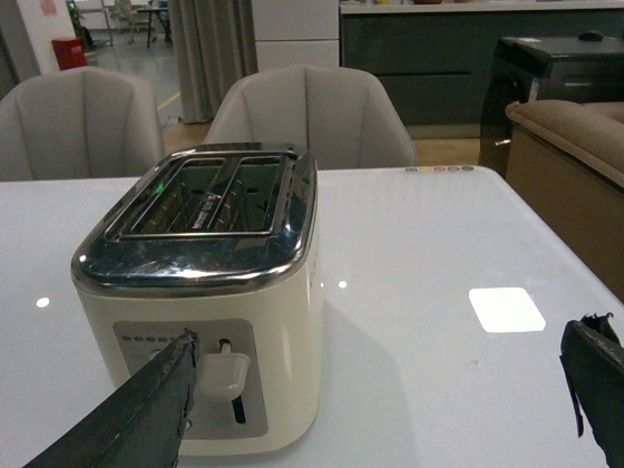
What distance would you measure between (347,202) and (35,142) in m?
0.807

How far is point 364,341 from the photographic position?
467 millimetres

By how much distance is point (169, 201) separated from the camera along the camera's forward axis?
1.196 ft

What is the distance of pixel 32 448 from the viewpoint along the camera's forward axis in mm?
376

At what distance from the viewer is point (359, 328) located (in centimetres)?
48.6

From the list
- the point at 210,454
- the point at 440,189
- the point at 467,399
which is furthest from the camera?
the point at 440,189

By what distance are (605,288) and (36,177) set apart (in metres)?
1.208

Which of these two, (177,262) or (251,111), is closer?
(177,262)

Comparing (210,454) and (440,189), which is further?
(440,189)

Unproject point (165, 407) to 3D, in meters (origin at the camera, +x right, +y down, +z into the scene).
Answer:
(-0.028, 0.033, 0.085)

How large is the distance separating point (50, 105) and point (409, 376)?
1.037 m

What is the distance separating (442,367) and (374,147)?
649 mm

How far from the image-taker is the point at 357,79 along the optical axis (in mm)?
1012

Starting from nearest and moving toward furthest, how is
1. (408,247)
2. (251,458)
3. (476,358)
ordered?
1. (251,458)
2. (476,358)
3. (408,247)

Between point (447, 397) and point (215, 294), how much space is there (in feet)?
0.857

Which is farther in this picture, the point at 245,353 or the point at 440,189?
the point at 440,189

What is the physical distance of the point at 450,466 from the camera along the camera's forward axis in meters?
0.344

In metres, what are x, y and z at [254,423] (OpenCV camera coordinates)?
(-0.039, 0.130, 0.302)

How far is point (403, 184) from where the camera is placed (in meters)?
0.809

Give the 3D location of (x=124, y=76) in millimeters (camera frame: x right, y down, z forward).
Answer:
(-440, -371, 1052)

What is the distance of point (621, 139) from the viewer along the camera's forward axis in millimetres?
1162

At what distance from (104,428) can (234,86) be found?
104.0 centimetres

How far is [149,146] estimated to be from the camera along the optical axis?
0.993 meters
